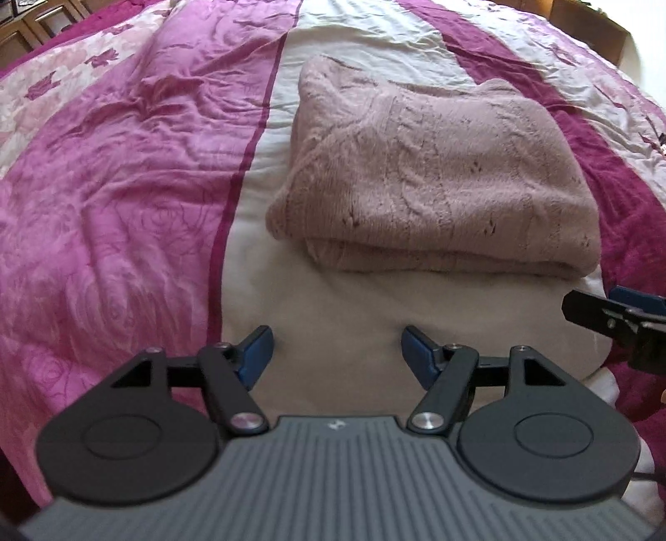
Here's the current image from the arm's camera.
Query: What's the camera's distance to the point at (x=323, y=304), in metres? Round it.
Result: roughly 0.16 m
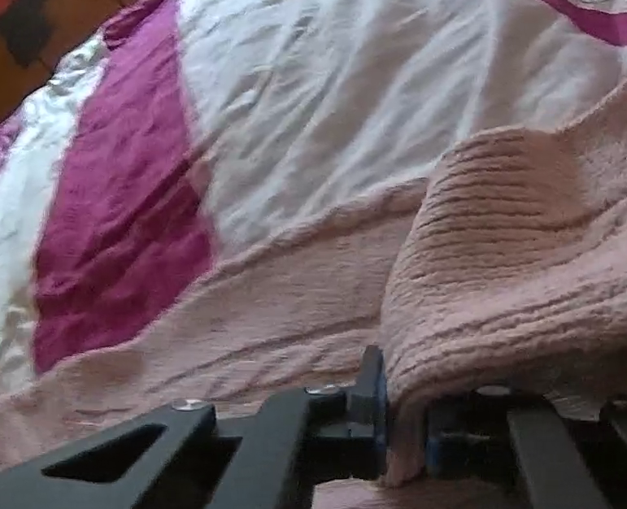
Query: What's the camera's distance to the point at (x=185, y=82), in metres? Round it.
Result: roughly 0.56 m
